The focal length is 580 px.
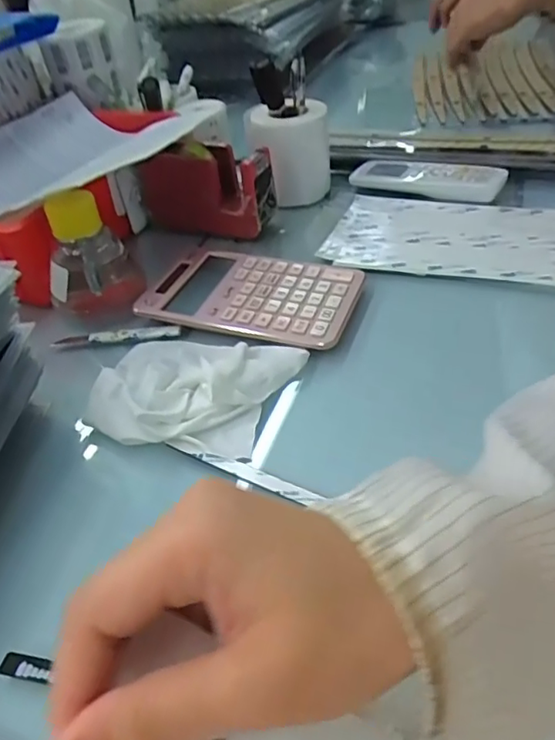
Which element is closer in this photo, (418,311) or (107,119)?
(418,311)

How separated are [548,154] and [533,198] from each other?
103mm

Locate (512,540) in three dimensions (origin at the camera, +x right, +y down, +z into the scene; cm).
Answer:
(6.9, 5.0, 16.9)

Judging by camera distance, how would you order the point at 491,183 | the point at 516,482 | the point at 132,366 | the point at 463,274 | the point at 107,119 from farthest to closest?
the point at 107,119 → the point at 491,183 → the point at 463,274 → the point at 132,366 → the point at 516,482

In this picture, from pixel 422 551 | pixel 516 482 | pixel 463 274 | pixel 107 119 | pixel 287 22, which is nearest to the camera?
pixel 422 551

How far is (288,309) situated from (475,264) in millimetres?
170

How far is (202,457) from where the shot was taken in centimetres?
37.2

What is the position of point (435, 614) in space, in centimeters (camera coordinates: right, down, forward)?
(4.3, 6.6, 15.6)

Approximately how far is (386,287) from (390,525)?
1.217 feet

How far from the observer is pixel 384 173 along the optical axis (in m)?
0.64

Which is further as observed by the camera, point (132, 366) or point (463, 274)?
point (463, 274)

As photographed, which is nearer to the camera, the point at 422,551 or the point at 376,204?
the point at 422,551

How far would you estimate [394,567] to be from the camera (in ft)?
0.52

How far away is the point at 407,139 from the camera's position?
72.2 centimetres

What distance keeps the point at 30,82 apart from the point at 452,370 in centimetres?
63.2

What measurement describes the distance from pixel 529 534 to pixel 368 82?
1.78m

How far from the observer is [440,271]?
1.635 ft

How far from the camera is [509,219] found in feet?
1.79

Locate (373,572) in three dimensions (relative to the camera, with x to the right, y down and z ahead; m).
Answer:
(0.027, 0.056, 0.161)

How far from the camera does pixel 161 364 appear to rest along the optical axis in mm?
436

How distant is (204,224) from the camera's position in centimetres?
60.5

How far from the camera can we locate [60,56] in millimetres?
691

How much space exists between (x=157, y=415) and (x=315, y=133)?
0.38 meters
